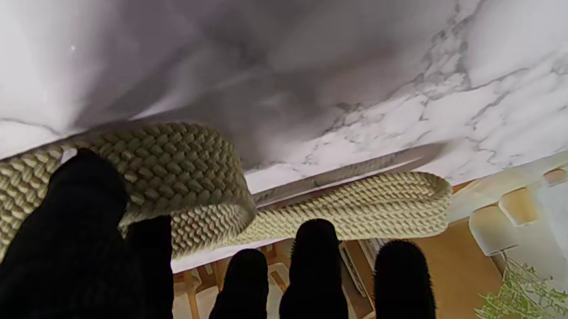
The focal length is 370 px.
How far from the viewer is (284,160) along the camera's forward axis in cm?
20.0

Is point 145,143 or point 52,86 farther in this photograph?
point 145,143

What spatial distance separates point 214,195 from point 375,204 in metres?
0.151

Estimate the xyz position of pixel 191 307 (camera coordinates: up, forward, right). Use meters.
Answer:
(-0.241, 0.588, -0.150)

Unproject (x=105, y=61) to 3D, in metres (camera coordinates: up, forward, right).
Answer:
(0.025, 0.091, -0.046)

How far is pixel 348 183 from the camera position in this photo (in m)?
0.255

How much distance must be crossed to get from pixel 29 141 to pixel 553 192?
0.828 metres

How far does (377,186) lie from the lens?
0.258m

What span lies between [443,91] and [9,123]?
0.578 feet

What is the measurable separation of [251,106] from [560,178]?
76.6 centimetres

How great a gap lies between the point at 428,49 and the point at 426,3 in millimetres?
29

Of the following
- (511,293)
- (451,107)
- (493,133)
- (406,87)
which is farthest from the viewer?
(511,293)

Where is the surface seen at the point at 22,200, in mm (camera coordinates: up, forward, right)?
(-13, 107, -84)

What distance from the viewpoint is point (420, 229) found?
26.3 centimetres

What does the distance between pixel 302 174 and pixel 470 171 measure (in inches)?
8.85

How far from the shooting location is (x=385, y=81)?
15.7 cm

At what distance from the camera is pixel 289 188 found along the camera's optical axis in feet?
0.801

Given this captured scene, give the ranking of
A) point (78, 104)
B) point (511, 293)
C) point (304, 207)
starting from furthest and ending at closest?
point (511, 293)
point (304, 207)
point (78, 104)

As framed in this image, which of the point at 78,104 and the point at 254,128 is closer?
the point at 78,104

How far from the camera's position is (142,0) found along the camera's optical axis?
0.079 m

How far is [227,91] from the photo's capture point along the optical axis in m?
0.124

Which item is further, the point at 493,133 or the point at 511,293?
the point at 511,293

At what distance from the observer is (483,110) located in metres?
0.231
